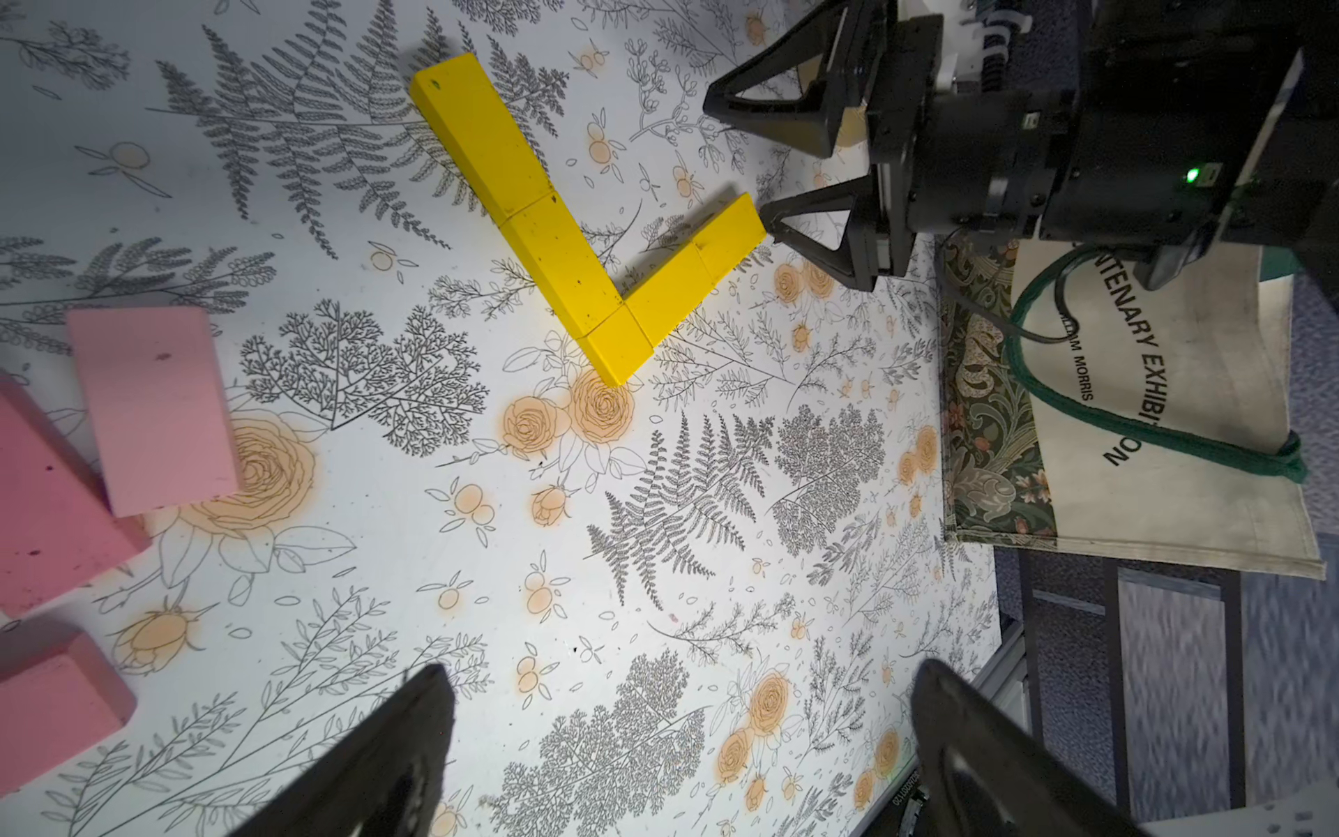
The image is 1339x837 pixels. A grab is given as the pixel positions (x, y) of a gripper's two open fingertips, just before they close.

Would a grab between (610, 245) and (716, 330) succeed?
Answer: Yes

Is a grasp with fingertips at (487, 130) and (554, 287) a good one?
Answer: No

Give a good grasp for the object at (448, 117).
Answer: [[669, 227], [713, 304]]

